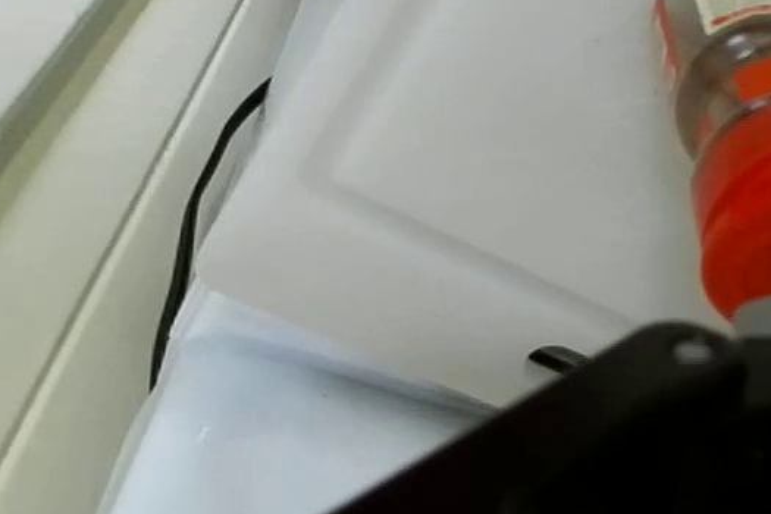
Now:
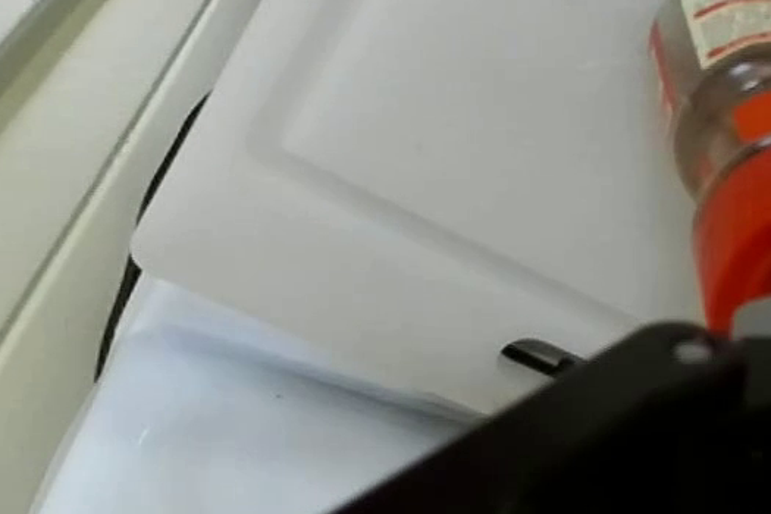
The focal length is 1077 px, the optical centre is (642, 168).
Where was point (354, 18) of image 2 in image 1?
[399, 64]
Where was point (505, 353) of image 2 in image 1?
[532, 357]
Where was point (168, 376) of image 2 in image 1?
[223, 379]
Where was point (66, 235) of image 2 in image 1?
[117, 240]
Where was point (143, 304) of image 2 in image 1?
[197, 311]
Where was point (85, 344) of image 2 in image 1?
[140, 342]
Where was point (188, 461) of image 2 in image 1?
[246, 457]
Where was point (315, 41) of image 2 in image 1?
[363, 85]
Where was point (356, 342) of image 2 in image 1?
[397, 350]
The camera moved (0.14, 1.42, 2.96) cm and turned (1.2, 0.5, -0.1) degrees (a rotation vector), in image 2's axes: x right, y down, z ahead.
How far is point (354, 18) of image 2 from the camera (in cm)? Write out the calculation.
In image 1: (399, 64)
Lens distortion: small
With the camera's turn undone = (399, 64) rotated by (-1.2, -0.5, 0.1) degrees = (390, 86)
Shift in y = 86 − 18 = 68 px
Pixels from centre = 86 − 168 = -82 px
Depth = (focal length × move down − pixels from centre × move ahead) / shift = (1077 × 1.42 − (-82) × 2.96) / 68 = (1529.34 − (-242.72)) / 68 = 1772.06 / 68 = 26.1 cm
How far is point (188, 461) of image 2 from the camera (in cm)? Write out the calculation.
In image 1: (246, 457)
Lens distortion: small
With the camera's turn undone = (246, 457) rotated by (-1.2, -0.5, 0.1) degrees = (232, 482)
Shift in x = 232 − 188 = 44 px
Pixels from centre = 232 − 642 = -410 px
Depth = (focal length × move right − pixels from centre × move ahead) / shift = (1077 × 0.14 − (-410) × 2.96) / 44 = (150.78 − (-1213.6)) / 44 = 1364.38 / 44 = 31.0 cm
